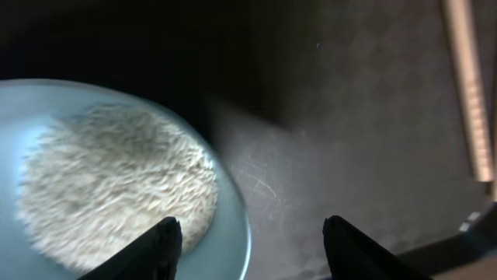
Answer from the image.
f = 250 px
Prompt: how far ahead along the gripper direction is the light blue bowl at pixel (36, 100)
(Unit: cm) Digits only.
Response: 2.6

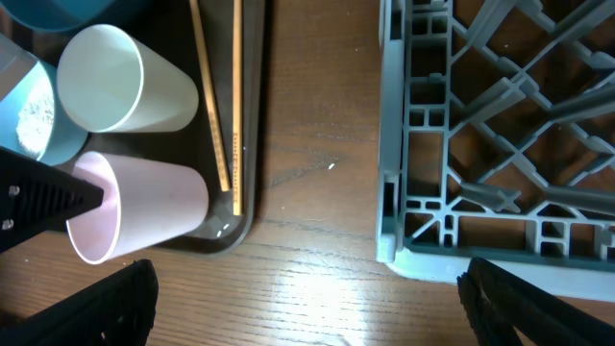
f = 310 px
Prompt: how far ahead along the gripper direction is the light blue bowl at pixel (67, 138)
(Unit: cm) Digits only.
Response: 21.1

